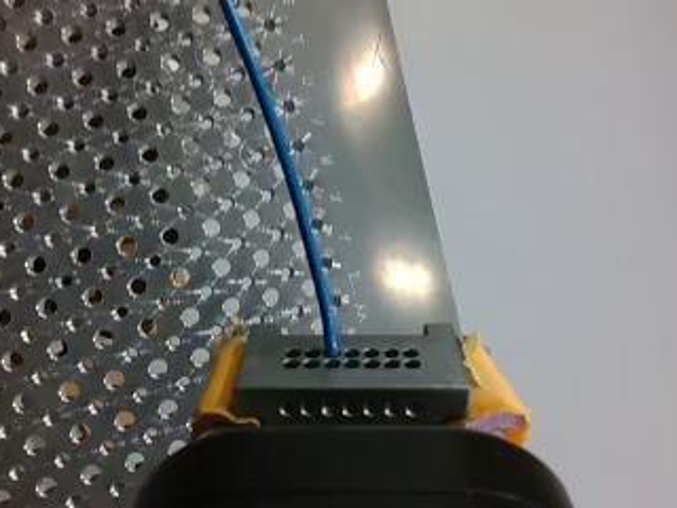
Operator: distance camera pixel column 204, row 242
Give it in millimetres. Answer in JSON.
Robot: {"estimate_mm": 305}
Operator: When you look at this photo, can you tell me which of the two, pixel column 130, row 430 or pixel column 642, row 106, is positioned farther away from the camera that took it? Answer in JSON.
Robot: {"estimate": "pixel column 642, row 106"}
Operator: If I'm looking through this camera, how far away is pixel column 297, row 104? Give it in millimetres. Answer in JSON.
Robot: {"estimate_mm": 316}
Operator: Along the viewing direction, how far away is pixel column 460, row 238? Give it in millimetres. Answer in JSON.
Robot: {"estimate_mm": 345}
